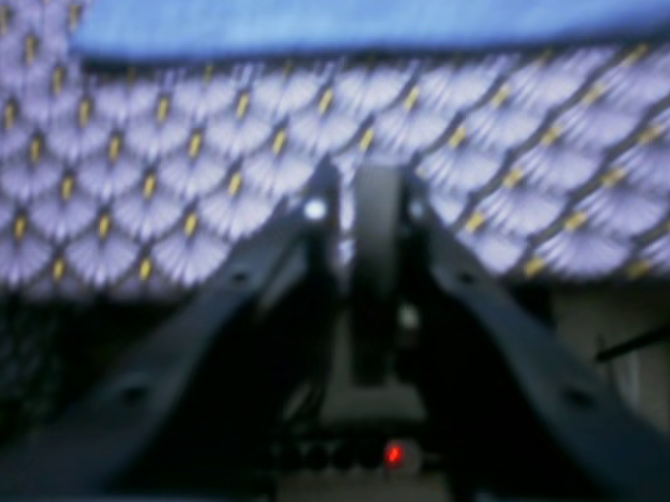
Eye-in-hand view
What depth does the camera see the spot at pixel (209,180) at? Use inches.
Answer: ~9.0 in
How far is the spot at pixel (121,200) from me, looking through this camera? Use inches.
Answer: ~9.1 in
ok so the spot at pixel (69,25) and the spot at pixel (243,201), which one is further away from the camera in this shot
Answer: The spot at pixel (69,25)
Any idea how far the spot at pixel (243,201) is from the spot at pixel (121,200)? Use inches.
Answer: ~2.2 in
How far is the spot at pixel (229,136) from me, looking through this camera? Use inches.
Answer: ~9.2 in
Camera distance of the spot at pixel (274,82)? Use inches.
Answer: ~9.4 in
